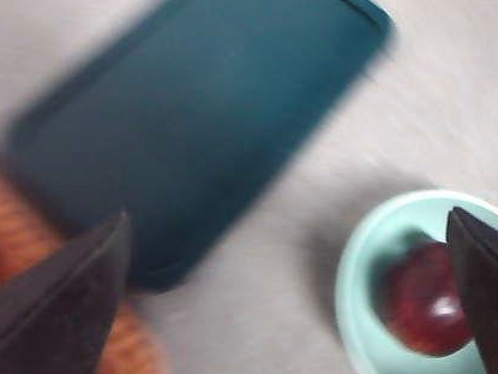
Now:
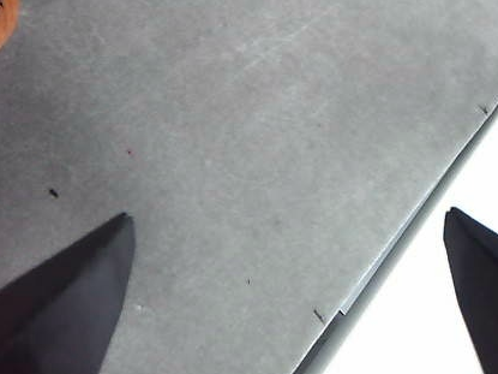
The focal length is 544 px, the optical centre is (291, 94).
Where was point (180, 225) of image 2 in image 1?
out of view
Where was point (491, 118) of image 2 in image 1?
out of view
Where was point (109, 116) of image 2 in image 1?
out of view
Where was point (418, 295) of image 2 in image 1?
out of view
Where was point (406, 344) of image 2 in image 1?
out of view
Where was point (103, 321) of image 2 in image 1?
on the gripper
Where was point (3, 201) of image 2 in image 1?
out of view
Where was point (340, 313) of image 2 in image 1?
out of view
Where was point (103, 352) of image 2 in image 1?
on the gripper
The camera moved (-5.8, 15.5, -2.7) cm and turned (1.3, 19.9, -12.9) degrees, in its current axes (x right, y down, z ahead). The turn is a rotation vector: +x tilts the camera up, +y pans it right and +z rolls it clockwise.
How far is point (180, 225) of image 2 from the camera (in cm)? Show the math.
In image 1: out of view, so can't triangulate
Depth ≈ 29.9 cm
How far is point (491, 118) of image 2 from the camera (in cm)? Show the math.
In image 1: out of view, so can't triangulate
Depth ≈ 44.8 cm
